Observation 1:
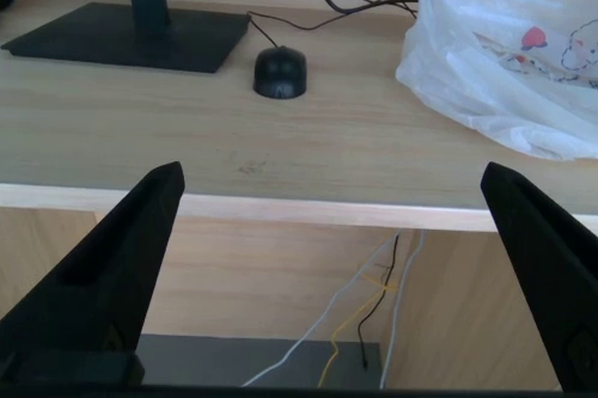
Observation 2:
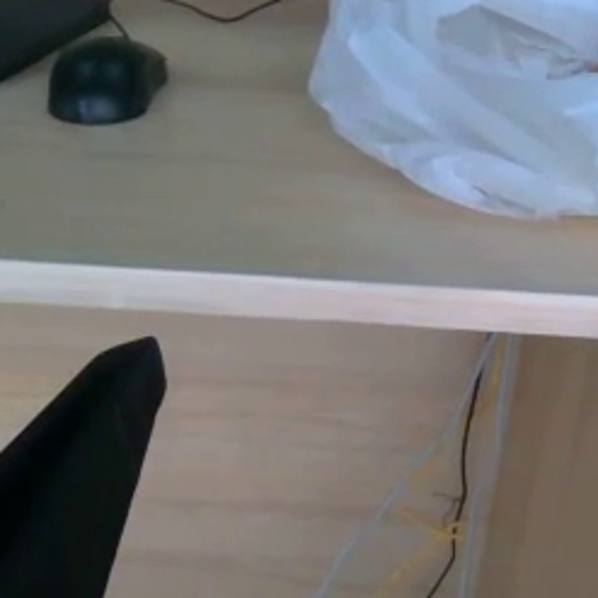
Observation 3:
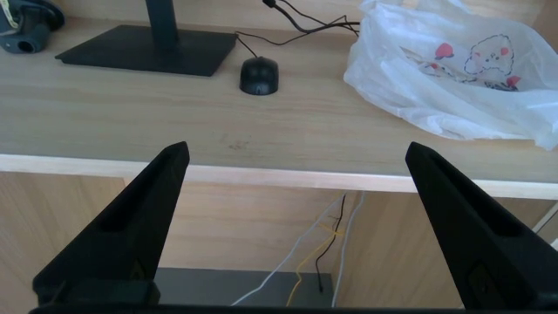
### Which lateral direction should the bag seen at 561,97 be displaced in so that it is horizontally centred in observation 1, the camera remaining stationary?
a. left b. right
a.

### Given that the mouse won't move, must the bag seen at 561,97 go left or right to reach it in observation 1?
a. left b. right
a.

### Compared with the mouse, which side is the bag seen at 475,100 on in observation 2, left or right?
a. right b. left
a.

